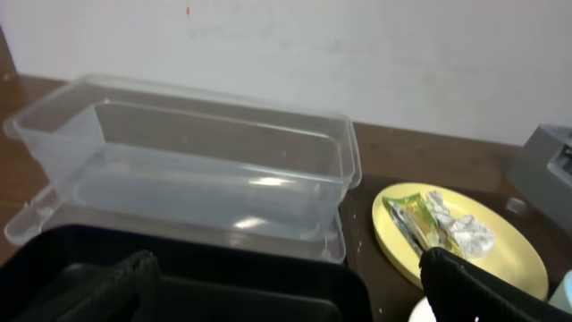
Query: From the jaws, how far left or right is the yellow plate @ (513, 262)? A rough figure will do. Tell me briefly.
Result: From here, 26 cm to the right.
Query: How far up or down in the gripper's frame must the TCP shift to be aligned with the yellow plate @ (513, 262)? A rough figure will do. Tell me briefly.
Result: Move the gripper 17 cm down.
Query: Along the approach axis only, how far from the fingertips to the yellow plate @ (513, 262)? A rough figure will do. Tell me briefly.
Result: About 17 cm along the axis.
